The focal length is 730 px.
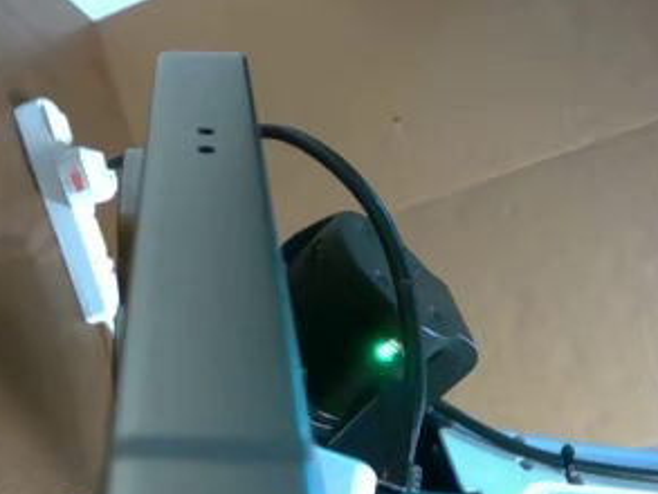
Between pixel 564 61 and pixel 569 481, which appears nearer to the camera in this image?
pixel 569 481

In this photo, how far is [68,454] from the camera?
51.5 centimetres

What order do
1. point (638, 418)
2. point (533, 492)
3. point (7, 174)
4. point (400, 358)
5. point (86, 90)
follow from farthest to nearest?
point (638, 418) → point (86, 90) → point (7, 174) → point (533, 492) → point (400, 358)

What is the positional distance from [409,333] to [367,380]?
22 mm

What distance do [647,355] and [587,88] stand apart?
352mm

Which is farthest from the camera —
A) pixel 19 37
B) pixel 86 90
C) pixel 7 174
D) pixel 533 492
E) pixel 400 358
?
pixel 86 90

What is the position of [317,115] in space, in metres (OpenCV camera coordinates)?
(-0.020, -0.181, 1.030)

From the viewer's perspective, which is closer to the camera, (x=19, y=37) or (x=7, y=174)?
(x=7, y=174)

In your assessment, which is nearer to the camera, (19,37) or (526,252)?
(19,37)

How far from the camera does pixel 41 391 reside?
50.3cm

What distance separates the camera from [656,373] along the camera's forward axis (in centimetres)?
100.3

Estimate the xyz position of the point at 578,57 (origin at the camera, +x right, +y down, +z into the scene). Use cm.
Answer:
(31.4, -24.4, 101.5)

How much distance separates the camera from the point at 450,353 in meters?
0.258

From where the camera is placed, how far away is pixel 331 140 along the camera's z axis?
1029 millimetres

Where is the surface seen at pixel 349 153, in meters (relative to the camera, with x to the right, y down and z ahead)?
(0.023, -0.127, 1.027)

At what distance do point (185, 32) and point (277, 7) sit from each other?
13.6 cm

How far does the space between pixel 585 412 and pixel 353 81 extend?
53.2cm

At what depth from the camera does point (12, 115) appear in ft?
2.063

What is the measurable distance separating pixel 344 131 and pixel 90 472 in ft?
2.044

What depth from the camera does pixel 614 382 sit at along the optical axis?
1005 millimetres

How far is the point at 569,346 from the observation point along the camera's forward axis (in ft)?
3.313

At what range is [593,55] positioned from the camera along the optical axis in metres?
1.015
